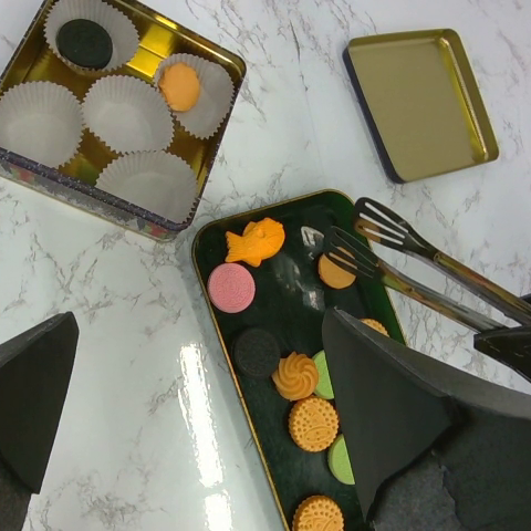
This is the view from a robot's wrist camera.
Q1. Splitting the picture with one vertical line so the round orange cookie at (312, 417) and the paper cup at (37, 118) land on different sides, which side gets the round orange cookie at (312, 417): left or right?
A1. right

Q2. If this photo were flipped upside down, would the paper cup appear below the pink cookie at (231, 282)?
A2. yes

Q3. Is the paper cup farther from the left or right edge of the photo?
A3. right

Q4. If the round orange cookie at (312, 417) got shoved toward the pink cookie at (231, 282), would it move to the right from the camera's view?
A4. no

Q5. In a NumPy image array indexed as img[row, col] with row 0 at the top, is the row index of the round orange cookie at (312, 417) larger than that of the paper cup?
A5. yes

